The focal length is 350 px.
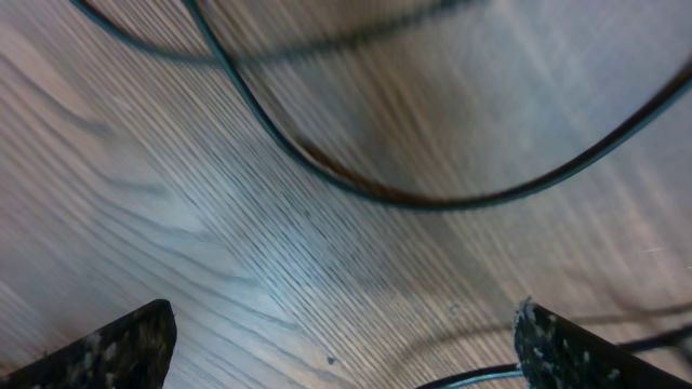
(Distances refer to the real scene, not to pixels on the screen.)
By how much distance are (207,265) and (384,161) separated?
10.1 cm

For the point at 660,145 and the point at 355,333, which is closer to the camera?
the point at 660,145

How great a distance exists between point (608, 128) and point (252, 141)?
140 mm

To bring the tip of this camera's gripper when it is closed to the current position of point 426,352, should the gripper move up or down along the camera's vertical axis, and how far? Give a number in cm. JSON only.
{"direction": "down", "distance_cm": 4.4}

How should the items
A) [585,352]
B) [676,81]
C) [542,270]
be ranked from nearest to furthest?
[585,352] → [676,81] → [542,270]

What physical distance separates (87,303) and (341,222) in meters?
0.151

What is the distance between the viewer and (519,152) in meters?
0.137

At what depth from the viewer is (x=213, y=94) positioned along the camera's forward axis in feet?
0.479

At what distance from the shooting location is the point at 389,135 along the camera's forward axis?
14.2 centimetres

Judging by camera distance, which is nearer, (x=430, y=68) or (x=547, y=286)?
(x=430, y=68)

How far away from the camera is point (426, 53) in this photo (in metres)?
0.131

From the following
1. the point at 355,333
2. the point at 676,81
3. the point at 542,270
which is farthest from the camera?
the point at 355,333

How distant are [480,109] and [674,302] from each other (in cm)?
11.8

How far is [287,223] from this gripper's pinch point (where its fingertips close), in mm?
73

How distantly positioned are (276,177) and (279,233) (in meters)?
0.027

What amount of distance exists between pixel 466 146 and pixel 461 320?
82 mm

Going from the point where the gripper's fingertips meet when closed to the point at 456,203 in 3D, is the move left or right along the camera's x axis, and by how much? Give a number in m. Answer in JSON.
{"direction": "right", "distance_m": 0.047}

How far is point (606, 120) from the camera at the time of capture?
0.130 meters

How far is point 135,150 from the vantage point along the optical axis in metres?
0.159

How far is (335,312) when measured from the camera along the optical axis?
6.73 inches

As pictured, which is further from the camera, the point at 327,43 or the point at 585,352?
the point at 327,43

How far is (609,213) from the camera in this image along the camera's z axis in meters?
0.140

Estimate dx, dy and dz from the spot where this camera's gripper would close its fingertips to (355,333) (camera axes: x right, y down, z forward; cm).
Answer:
(0.5, 3.5, 7.8)

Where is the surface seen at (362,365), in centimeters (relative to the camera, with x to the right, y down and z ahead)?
(0.8, 8.7, 17.9)

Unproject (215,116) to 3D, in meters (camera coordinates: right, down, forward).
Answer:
(-0.056, -0.034, 0.149)

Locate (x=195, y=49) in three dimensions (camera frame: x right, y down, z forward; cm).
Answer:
(-6.2, -5.9, 14.1)

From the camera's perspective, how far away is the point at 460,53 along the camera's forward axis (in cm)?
13.0
